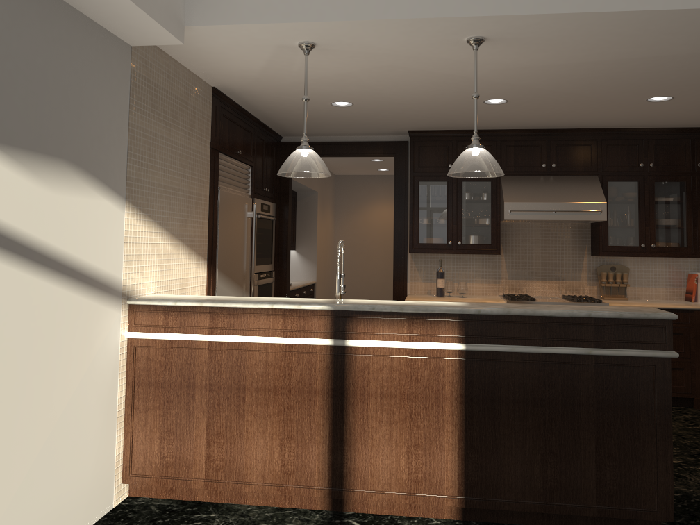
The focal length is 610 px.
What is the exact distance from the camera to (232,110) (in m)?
5.03

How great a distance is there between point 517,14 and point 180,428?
281cm

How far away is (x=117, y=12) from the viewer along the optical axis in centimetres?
282

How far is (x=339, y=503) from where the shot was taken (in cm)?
337

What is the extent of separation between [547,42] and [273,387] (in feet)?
8.12

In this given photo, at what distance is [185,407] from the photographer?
340 centimetres

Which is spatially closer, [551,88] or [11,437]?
[11,437]

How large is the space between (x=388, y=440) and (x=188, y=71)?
2.70m

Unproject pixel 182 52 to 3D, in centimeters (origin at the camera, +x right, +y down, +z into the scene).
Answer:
(-105, -131, 373)

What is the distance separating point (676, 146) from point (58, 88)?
5480mm

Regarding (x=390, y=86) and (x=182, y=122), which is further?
(x=390, y=86)

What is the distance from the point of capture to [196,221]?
4349 mm

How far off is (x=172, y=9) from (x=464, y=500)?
9.61 feet

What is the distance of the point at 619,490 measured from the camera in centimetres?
311

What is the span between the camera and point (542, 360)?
3.13m

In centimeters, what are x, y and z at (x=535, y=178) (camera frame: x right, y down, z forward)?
(183, -82, 599)

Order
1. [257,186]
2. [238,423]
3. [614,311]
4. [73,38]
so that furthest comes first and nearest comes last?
[257,186]
[238,423]
[614,311]
[73,38]

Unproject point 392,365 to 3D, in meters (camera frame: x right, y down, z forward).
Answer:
(0.22, 0.53, 3.24)

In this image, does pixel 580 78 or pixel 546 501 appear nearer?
pixel 546 501

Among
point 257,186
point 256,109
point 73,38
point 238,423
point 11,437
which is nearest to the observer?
point 11,437

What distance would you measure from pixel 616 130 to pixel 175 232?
4346 mm

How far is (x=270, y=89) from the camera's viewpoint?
4595mm

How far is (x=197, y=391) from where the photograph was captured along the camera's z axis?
133 inches
